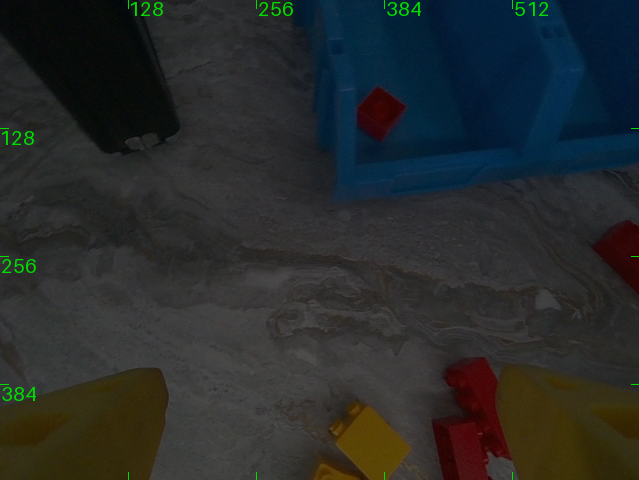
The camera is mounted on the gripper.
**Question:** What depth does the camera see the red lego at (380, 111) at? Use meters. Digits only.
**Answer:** 0.334

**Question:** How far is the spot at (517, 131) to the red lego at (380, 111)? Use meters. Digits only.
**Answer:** 0.109

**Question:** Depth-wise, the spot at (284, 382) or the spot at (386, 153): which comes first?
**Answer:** spot at (284, 382)

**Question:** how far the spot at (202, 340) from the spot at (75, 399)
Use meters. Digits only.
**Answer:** 0.219

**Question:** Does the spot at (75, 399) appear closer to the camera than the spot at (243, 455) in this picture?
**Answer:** yes

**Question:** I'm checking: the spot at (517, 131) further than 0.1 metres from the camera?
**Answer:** yes

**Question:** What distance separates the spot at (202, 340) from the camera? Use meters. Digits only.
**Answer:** 0.285

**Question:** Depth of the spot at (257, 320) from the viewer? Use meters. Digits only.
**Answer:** 0.293

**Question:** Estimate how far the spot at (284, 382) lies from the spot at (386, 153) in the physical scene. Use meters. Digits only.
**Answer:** 0.205

